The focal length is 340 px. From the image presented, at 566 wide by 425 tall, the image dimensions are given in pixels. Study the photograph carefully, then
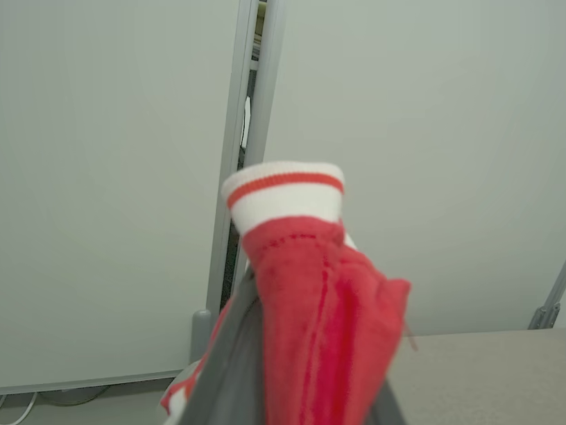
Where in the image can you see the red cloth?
(319, 309)

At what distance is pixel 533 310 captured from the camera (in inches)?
41.50

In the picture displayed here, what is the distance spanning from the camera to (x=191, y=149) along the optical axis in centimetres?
58.8

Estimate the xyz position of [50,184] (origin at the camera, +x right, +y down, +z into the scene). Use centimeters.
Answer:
(-37.1, -4.5, 54.6)

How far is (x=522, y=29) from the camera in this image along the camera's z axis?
647 mm

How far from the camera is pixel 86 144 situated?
53.8 centimetres

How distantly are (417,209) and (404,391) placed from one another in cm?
43.0

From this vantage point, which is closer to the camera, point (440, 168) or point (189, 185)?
point (189, 185)

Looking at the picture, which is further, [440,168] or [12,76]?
[440,168]

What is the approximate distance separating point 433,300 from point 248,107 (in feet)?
2.291

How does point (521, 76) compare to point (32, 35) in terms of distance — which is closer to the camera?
point (32, 35)

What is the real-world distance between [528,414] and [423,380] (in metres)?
0.136

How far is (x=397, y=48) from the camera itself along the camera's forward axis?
60.3cm

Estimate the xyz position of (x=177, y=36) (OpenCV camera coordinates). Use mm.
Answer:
(-161, -269, 515)

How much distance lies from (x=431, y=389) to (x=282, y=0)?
615 mm

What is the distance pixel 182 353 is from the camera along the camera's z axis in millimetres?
751

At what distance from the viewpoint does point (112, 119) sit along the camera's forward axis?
536mm

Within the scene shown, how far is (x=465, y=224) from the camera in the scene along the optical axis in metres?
0.820
